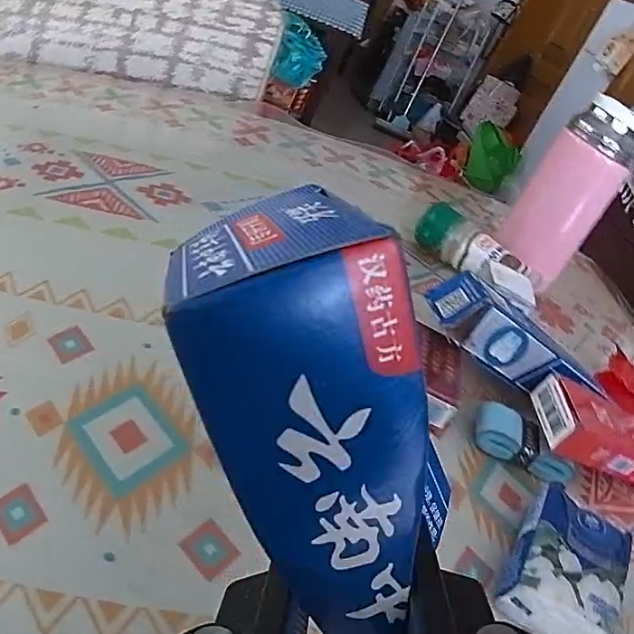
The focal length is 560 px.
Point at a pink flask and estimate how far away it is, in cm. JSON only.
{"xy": [581, 175], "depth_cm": 39.6}
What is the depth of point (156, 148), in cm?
39.8
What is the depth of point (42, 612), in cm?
14.8
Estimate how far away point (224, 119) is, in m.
0.496
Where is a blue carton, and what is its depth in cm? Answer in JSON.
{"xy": [289, 302], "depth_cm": 7.0}
